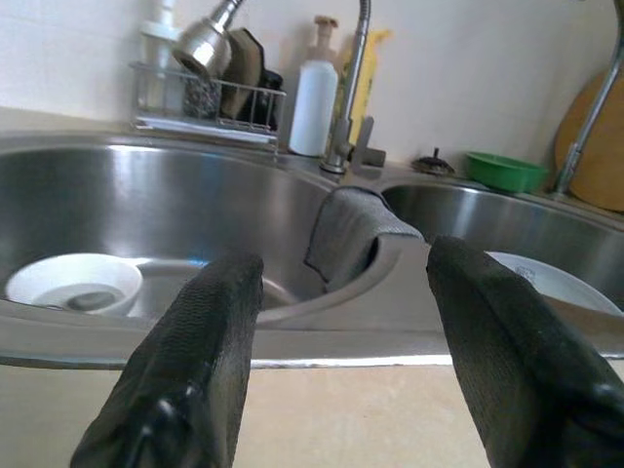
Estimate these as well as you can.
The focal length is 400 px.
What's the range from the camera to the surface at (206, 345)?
about 6.1 centimeters
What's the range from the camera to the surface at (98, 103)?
about 55.7 centimeters
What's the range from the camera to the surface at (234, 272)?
about 8.3 centimeters
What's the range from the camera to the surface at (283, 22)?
about 57.6 centimeters
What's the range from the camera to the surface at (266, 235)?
about 53.2 centimeters
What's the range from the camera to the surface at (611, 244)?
about 55.2 centimeters
